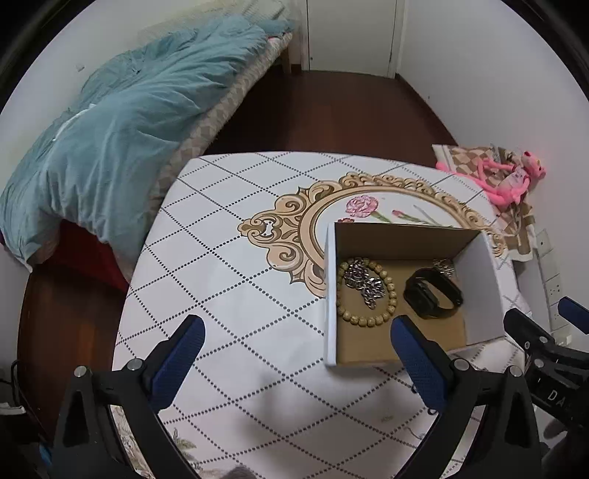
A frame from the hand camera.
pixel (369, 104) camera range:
131.2 cm
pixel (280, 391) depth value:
19.3 cm
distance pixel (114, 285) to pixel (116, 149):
34.4 cm
